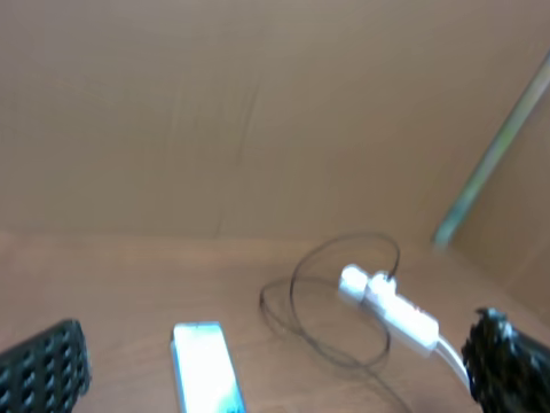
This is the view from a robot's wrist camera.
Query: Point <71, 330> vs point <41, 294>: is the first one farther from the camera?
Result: No.
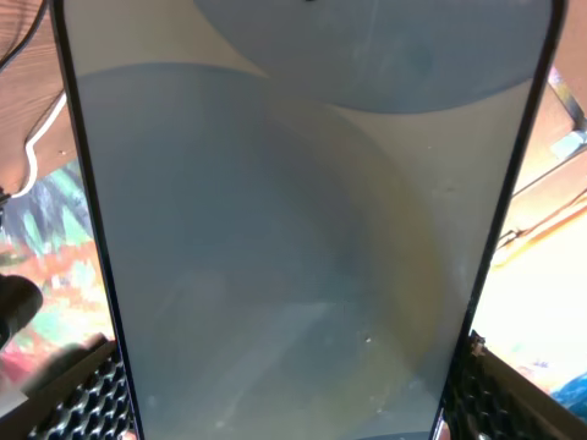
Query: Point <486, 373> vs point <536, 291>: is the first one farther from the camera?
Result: No.
